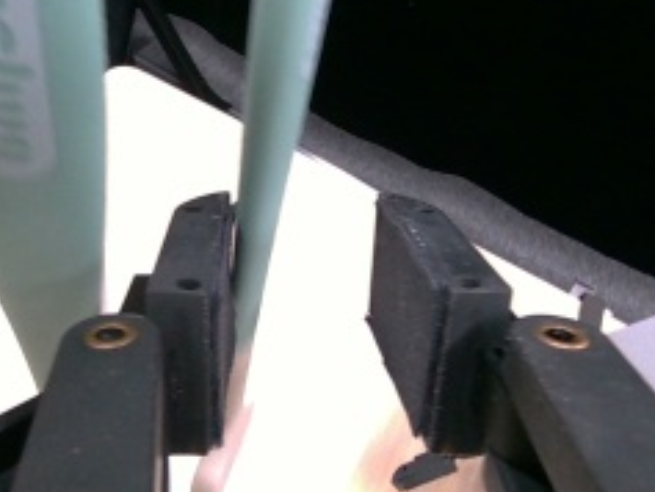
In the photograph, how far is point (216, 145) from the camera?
0.600 metres

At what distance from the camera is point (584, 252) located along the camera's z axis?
1375 mm

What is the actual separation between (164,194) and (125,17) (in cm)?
77.3

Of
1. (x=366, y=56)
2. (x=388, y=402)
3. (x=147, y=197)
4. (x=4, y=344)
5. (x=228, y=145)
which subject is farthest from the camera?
(x=366, y=56)

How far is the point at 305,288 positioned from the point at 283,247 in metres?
0.046

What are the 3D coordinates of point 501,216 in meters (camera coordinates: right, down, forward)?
(0.379, -0.064, 1.369)

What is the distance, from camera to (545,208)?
126.3cm

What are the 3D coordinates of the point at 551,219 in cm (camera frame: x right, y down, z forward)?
(45.4, -5.4, 128.0)

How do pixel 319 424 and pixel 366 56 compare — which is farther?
pixel 366 56

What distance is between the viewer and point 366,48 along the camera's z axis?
118.9cm

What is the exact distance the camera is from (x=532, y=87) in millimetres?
1099

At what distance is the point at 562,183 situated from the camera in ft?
3.959

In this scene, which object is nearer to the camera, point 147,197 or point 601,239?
point 147,197

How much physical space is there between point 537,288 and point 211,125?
1.175 feet

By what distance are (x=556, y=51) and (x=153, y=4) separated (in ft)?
2.693

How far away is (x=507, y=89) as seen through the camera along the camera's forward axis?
1.123 meters

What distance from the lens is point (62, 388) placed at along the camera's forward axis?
0.064 metres
